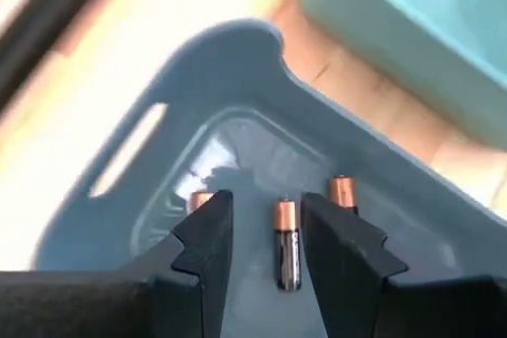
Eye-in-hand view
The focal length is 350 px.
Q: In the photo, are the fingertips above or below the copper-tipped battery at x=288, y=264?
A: The fingertips appear above the copper-tipped battery at x=288, y=264 in the photo.
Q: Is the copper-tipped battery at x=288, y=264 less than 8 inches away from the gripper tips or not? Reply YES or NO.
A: YES.
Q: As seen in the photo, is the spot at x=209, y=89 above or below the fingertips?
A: In the photo, the spot at x=209, y=89 is above the fingertips.
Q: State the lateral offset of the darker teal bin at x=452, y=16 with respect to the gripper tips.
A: It comes to 4.8 inches to the right.
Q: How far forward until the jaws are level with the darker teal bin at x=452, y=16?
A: 5.2 inches forward.
